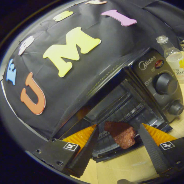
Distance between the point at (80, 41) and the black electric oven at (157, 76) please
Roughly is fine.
51 centimetres
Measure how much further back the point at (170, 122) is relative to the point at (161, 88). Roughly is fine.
4 centimetres
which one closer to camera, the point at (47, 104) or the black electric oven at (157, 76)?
the black electric oven at (157, 76)
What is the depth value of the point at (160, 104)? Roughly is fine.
9 centimetres
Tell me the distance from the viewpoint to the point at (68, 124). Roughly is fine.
13 centimetres
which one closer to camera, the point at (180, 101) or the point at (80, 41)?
the point at (180, 101)
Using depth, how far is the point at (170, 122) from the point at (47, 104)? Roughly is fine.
61 centimetres
